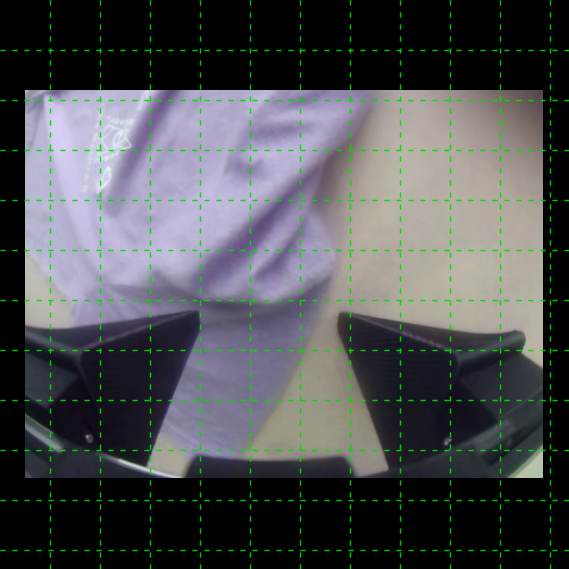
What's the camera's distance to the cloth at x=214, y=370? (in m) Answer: 0.144 meters
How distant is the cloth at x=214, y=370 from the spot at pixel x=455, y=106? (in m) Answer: 0.203 meters
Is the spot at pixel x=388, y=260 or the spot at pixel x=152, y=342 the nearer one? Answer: the spot at pixel x=152, y=342
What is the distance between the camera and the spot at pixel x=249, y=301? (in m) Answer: 0.112 meters
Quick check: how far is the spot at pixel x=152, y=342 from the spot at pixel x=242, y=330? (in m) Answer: 0.065 meters
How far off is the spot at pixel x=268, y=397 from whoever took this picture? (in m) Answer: 0.138 meters
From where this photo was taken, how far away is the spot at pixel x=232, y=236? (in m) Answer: 0.099 meters
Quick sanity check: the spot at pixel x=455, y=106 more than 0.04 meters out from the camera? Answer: yes
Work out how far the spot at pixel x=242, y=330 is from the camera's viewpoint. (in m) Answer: 0.132 meters
